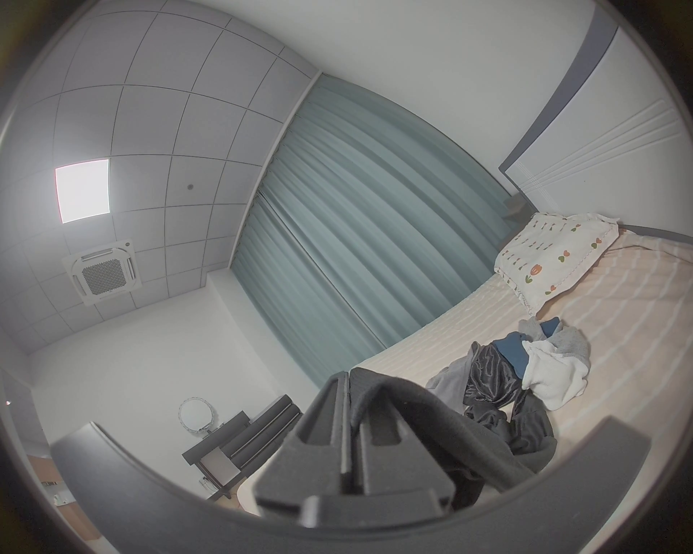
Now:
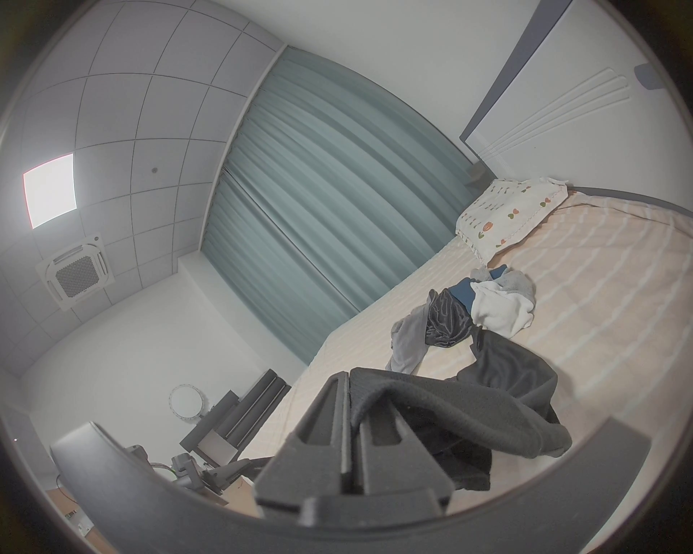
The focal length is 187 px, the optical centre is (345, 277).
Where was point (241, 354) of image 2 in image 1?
[258, 375]
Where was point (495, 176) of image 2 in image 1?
[536, 210]
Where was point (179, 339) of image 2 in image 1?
[198, 352]
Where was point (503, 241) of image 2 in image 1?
[553, 287]
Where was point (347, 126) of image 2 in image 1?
[381, 155]
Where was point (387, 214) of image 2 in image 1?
[421, 247]
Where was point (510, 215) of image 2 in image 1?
[561, 258]
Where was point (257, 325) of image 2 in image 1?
[278, 348]
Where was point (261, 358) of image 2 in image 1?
[278, 383]
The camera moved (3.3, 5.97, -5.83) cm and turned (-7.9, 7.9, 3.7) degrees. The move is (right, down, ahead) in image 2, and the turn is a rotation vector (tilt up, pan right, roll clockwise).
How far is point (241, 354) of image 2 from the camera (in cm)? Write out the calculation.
Same point in image 1: (258, 375)
Lens distortion: too large to triangulate
Depth by eye ≈ 267.7 cm
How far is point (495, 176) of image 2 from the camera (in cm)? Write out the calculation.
Same point in image 1: (536, 210)
Lens distortion: too large to triangulate
Depth by eye ≈ 87.7 cm
